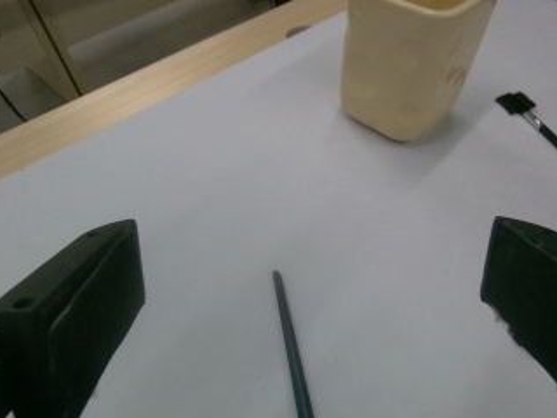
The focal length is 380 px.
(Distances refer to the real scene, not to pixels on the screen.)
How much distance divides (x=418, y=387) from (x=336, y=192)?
5.57 inches

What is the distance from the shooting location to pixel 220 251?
0.259 meters

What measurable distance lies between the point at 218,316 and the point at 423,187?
178 millimetres

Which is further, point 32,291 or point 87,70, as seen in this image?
point 87,70

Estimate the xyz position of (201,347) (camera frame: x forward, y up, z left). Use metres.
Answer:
(0.218, -0.080, 0.045)

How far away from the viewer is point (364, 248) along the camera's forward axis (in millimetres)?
256

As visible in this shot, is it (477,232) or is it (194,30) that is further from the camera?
(194,30)

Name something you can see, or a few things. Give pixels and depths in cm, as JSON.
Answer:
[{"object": "handle", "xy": [289, 354], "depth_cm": 21.2}]

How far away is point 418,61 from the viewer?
25.4cm

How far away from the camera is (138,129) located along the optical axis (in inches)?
13.42

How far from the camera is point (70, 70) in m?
1.332

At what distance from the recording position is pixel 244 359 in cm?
21.3

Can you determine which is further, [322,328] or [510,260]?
[322,328]

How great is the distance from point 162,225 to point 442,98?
0.765ft

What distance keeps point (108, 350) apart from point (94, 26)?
152.6cm

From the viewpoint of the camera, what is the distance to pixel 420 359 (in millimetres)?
210

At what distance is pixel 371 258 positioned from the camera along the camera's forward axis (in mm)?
251

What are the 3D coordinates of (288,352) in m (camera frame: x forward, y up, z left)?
(0.213, -0.081, -0.005)
